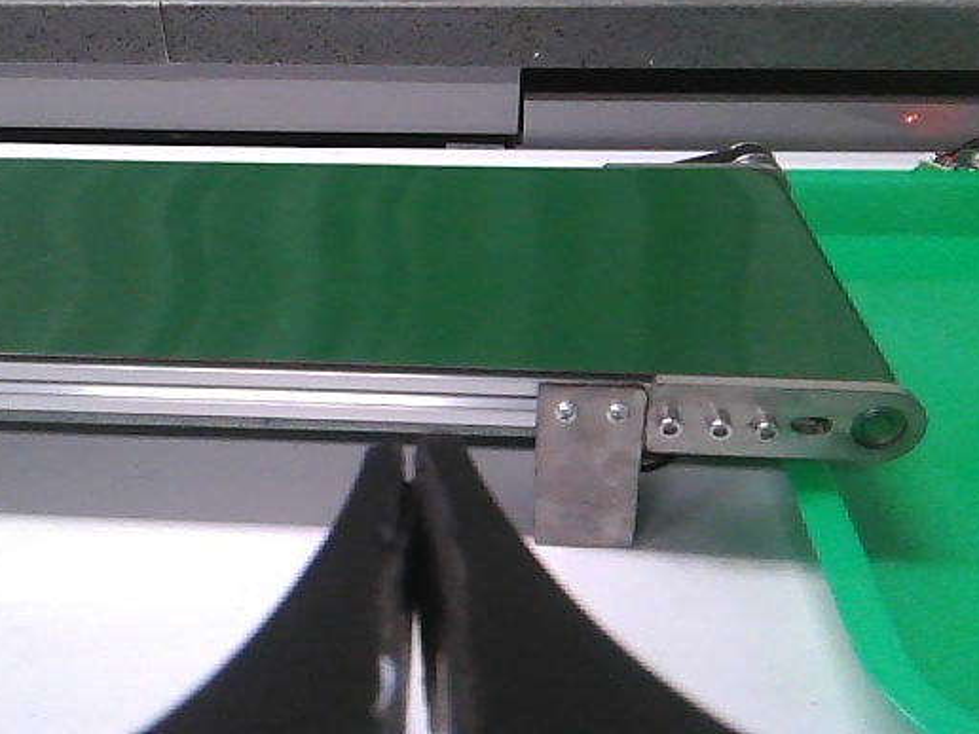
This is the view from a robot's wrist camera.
the green tray seen at column 923, row 319 left/right from fingers (cm; use signs: + is right): +23
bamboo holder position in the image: No bamboo holder visible.
